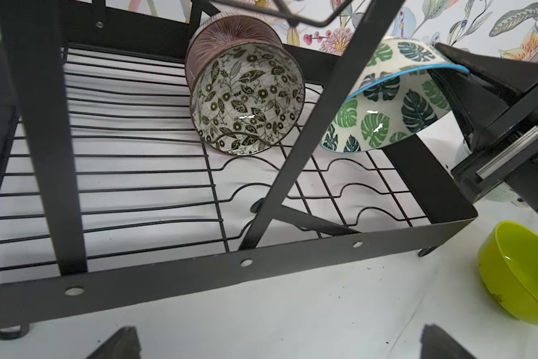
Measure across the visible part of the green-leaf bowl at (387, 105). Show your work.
Real span ≈ 11.1 cm
Edge pixels: (369, 150), (433, 45)
Span in pixels = √((433 − 369)² + (150 − 45)²) = 123 px
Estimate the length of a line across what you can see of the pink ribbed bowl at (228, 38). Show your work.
Real span ≈ 9.2 cm
Edge pixels: (185, 58), (267, 24)
Span in pixels = √((267 − 185)² + (58 − 24)²) = 89 px
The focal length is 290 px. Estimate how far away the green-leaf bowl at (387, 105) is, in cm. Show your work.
Distance = focal length × real span / span in pixels = 290 × 11.1 / 123 = 26.2 cm
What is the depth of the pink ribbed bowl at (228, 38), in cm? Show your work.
Distance = focal length × real span / span in pixels = 290 × 9.2 / 89 = 30.0 cm
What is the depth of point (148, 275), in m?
0.17
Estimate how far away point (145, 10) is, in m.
0.45
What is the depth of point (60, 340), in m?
0.18
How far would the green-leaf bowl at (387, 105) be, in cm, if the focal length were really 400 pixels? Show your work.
Distance = focal length × real span / span in pixels = 400 × 11.1 / 123 = 36.1 cm
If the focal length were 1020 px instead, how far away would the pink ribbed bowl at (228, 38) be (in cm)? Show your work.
Distance = focal length × real span / span in pixels = 1020 × 9.2 / 89 = 105.4 cm
